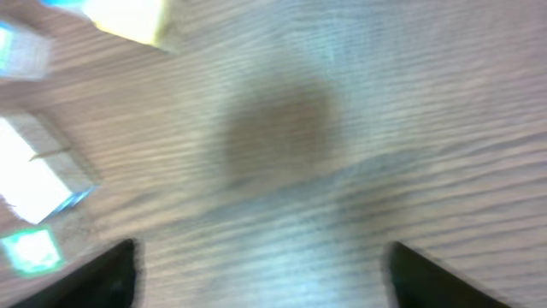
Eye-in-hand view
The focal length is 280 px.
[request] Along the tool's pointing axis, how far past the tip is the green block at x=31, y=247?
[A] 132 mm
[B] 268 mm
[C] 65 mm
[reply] C
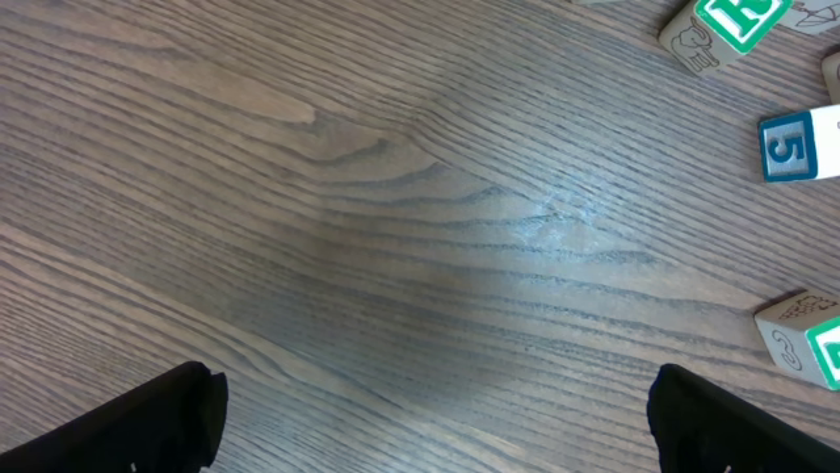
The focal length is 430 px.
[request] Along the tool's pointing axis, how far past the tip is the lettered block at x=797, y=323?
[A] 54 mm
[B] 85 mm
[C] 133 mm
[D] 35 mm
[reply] B
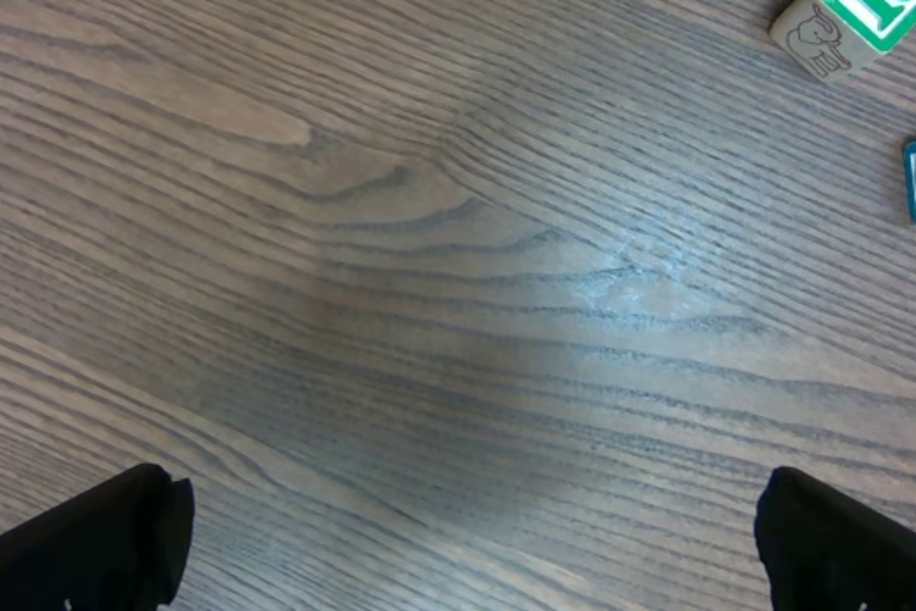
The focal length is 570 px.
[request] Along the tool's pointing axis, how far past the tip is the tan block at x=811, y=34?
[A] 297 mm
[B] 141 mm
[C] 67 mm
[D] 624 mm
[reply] B
